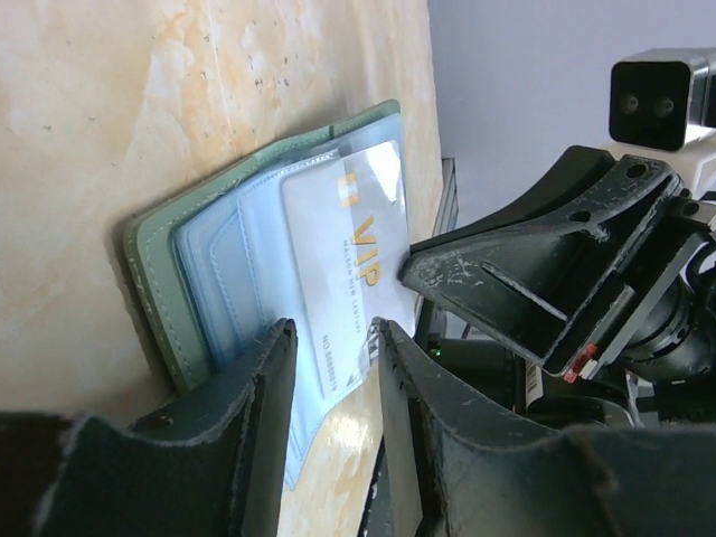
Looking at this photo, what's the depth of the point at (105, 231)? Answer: The camera is separated from the point at (105, 231) by 0.09 metres.
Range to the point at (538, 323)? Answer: The depth of the point at (538, 323) is 0.22 metres.
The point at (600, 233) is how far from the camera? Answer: The point at (600, 233) sits 0.21 metres from the camera.
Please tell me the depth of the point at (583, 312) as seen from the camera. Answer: Seen from the camera, the point at (583, 312) lies at a depth of 0.21 metres.
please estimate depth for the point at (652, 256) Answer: From the lens, the point at (652, 256) is about 0.22 metres away.
